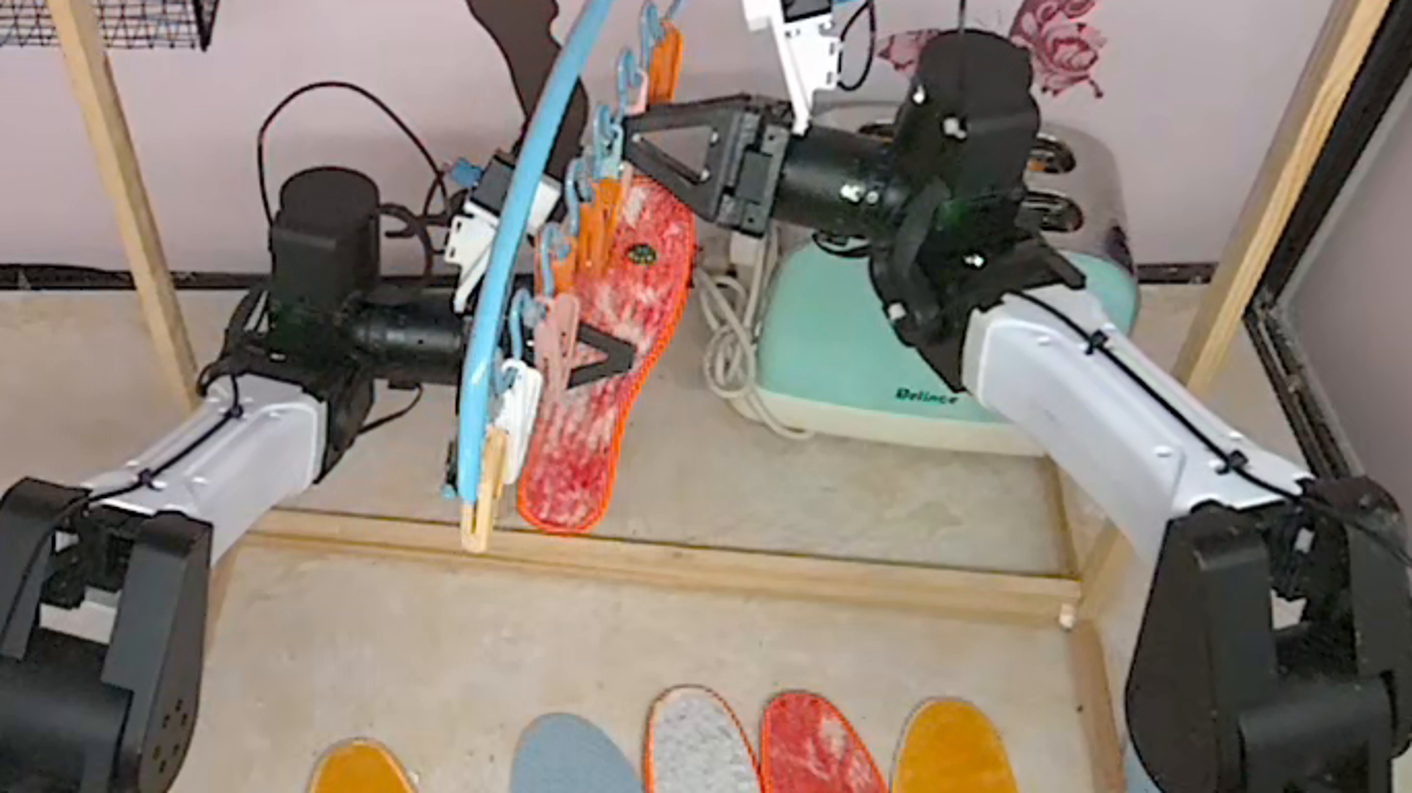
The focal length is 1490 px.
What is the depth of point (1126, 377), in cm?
67.4
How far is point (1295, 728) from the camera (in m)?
0.599
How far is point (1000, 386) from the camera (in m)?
0.732
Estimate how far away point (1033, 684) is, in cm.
100.6
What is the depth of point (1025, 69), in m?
0.748
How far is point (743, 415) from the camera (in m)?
1.125
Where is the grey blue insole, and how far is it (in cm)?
(576, 783), 95.4 cm
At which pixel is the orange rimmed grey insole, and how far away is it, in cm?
(699, 761), 95.6 cm
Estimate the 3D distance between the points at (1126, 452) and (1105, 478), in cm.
2.2
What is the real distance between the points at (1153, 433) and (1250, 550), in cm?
7.9
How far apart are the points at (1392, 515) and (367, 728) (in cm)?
60.9
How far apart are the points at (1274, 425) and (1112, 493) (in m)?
0.595
